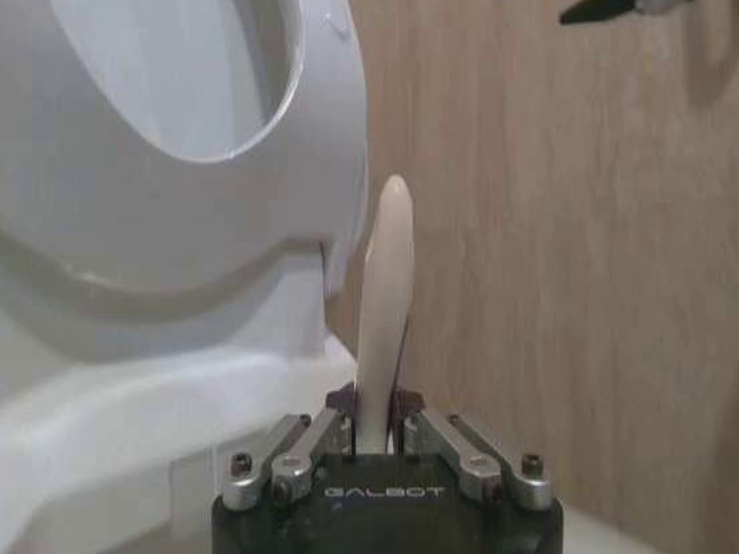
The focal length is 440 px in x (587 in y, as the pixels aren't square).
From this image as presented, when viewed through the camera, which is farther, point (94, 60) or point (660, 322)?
point (660, 322)

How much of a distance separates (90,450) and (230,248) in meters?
0.14

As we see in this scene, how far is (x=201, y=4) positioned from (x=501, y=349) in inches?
20.83

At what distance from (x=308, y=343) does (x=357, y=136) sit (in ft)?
0.52

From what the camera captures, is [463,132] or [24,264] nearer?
[24,264]

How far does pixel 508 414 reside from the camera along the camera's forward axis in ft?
2.17

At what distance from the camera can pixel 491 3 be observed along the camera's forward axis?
0.69 metres

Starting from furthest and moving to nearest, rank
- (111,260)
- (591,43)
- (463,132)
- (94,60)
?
(463,132)
(591,43)
(94,60)
(111,260)

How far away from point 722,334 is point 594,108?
0.26 m

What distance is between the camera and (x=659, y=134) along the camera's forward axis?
21.55 inches

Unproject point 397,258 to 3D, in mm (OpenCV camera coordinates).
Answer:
(11, -6, 177)

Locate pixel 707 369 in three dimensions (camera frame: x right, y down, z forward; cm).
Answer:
(39.7, 8.1, 51.7)

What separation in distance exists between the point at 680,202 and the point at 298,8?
0.48 metres

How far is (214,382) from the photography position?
0.33 m

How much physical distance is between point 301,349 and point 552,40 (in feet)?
1.65

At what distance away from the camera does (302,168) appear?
0.37 m

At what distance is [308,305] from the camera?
41.7cm

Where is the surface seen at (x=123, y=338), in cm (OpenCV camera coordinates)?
(-17.2, 3.2, 29.6)

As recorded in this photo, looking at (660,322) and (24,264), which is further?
(660,322)

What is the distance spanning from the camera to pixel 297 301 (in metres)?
0.41

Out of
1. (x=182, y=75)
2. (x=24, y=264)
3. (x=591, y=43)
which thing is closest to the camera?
(x=24, y=264)

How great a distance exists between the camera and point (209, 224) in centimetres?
31.4

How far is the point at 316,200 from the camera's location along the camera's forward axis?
39.3 cm
